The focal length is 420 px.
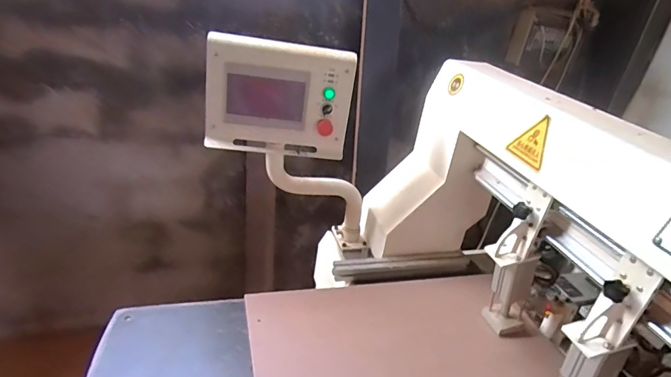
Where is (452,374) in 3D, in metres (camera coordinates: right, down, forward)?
(0.250, 0.398, 0.893)

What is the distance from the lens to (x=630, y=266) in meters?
0.658

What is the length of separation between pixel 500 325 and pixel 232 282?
3.824 feet

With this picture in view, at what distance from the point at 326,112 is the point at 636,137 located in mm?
638

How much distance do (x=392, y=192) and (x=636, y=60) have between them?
43.13 inches

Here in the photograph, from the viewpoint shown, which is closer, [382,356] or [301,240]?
[382,356]

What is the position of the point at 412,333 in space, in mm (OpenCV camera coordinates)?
(184, 346, 996)

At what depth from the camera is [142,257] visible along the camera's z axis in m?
1.714

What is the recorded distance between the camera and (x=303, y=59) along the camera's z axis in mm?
1005

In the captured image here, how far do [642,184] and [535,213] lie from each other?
223 millimetres

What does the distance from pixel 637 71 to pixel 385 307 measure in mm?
1318

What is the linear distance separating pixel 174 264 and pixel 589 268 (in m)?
1.528

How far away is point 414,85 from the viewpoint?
5.178 feet

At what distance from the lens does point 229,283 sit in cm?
181.6

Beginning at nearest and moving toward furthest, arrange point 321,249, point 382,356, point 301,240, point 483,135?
point 382,356 < point 483,135 < point 321,249 < point 301,240

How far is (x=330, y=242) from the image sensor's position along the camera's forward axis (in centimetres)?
130.6

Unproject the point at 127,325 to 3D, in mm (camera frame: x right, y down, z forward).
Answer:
(-445, 294, 896)

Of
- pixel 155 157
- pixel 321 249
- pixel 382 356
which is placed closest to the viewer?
pixel 382 356

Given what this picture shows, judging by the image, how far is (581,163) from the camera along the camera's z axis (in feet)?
2.407

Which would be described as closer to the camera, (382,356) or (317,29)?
(382,356)

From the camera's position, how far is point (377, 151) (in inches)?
60.50

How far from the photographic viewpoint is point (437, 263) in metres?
1.198

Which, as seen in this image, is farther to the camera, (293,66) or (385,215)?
(385,215)
